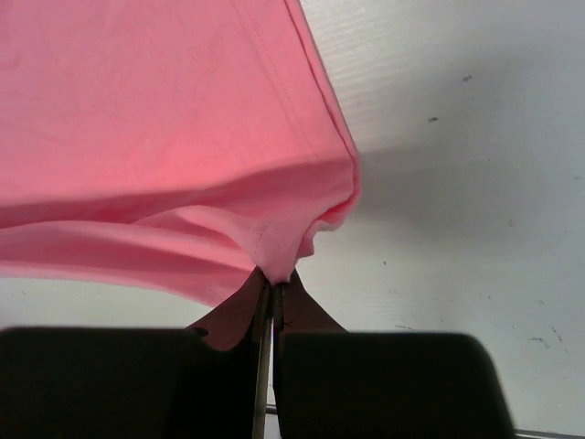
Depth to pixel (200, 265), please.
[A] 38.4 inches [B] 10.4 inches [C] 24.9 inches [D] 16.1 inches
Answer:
B
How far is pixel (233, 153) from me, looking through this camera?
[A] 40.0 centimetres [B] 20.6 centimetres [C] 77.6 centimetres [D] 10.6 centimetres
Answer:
B
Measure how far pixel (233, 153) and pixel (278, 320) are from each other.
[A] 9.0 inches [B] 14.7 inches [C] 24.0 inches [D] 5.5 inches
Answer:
D
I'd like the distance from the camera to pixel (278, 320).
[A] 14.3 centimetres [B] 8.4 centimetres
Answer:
B
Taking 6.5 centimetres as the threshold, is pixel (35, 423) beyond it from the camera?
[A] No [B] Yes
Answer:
A
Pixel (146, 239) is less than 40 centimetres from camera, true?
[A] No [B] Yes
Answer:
B
